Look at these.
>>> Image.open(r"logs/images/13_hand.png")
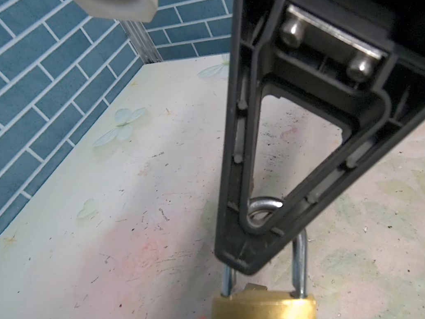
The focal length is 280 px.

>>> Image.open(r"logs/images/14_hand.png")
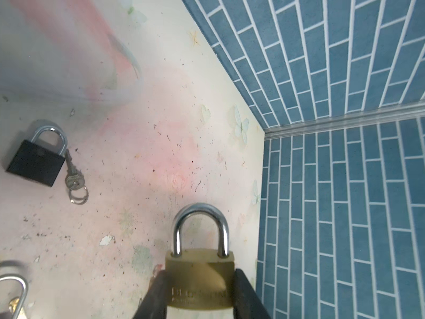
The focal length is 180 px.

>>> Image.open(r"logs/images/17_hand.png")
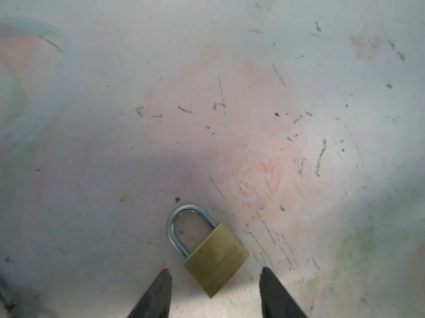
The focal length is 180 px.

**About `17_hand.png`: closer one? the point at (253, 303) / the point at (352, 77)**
the point at (253, 303)

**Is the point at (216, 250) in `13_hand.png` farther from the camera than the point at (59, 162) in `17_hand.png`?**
no

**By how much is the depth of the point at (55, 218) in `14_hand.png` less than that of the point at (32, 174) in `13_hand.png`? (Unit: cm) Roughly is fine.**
43 cm

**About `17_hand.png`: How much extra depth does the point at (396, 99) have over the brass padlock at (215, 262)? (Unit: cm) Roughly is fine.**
about 5 cm

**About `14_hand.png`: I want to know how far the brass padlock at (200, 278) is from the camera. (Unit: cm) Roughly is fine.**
about 8 cm

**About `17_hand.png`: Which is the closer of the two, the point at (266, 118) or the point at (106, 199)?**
the point at (106, 199)

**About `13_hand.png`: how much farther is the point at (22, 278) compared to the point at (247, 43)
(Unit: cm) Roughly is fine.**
about 35 cm

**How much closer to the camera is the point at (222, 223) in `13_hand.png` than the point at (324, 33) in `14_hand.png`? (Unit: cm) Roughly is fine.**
33 cm

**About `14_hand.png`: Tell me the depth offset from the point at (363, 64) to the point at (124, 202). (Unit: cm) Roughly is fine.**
about -26 cm

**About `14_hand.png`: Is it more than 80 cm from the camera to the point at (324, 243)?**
no

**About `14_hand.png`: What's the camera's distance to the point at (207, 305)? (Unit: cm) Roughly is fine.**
about 8 cm

